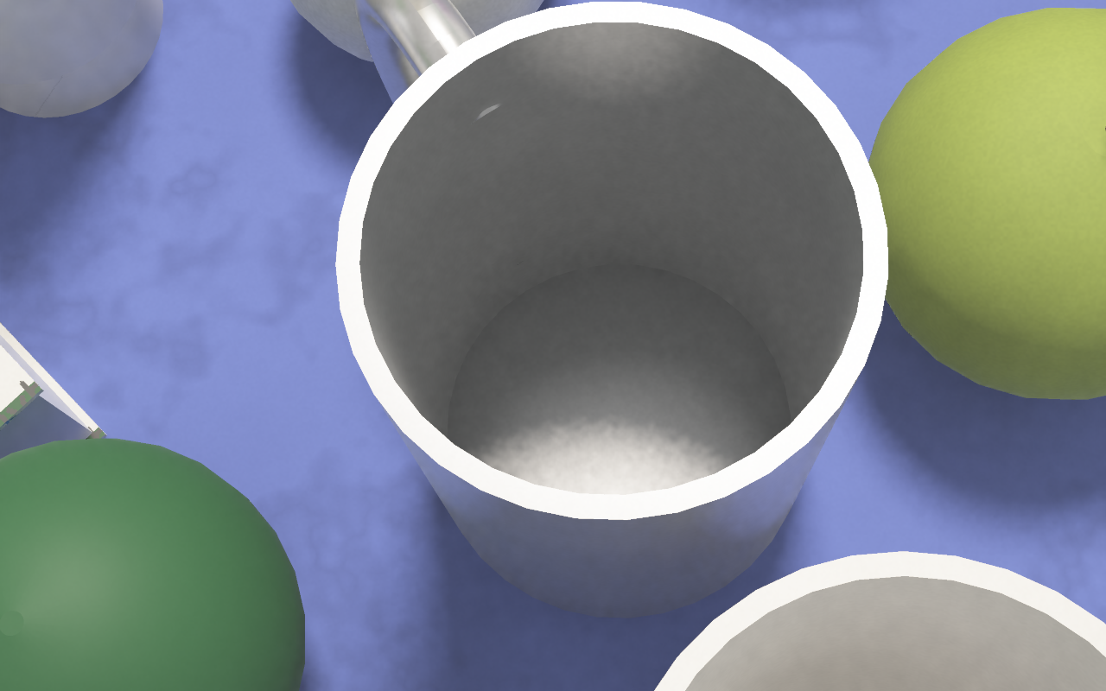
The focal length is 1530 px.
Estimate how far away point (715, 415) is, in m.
0.279
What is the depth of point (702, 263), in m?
0.276
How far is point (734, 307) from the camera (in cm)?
28.5
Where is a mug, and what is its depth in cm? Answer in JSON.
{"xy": [607, 288], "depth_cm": 28.7}
